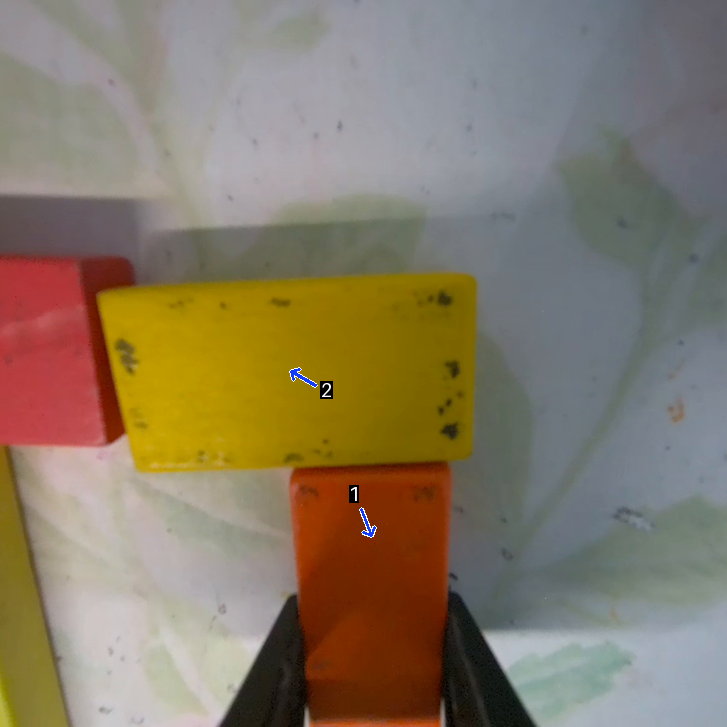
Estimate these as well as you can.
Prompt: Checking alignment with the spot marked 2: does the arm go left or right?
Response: left

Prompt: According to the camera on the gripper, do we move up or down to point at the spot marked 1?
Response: up

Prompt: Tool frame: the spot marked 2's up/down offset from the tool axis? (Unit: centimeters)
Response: up by 5.8

